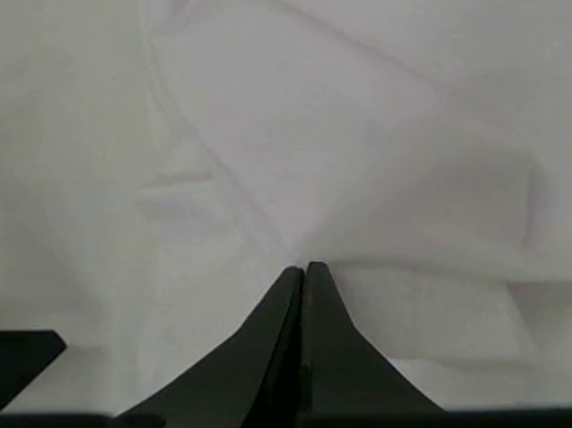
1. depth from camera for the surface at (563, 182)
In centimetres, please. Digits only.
26.0
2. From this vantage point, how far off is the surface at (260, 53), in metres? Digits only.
0.355
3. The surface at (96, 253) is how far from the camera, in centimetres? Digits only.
42.4
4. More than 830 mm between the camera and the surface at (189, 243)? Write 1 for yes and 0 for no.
0
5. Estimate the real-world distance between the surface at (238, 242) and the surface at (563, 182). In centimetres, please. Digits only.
15.9
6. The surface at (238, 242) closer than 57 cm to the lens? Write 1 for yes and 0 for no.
1
